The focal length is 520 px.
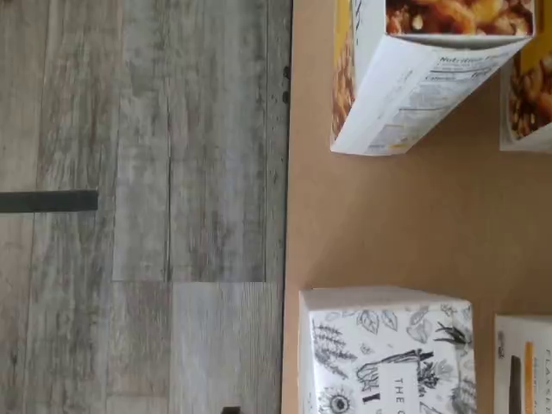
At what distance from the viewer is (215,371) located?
0.451 m

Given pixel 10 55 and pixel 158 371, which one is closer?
pixel 158 371

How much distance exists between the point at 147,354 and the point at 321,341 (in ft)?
0.949

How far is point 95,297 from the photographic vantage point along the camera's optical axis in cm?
45.6

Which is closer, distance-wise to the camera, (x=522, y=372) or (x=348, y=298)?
(x=348, y=298)

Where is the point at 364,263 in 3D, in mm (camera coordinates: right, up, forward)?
(60, -35, 386)

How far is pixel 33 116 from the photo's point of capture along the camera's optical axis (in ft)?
1.559

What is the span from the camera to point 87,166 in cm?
46.9

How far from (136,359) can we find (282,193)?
0.629 ft

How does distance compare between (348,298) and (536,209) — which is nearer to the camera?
(348,298)

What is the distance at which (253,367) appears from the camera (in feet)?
1.484

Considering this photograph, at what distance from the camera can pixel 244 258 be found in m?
0.462

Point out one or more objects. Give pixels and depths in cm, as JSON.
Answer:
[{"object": "tan shelf board", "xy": [414, 224], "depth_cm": 38.9}, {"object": "granola box", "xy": [414, 70], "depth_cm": 22.4}]

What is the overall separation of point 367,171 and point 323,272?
0.084m

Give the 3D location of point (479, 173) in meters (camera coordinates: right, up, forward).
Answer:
(0.148, 0.032, 0.394)

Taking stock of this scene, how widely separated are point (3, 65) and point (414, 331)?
17.90 inches

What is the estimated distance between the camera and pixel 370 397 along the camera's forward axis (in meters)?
0.199

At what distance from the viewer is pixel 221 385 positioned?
1.477 ft
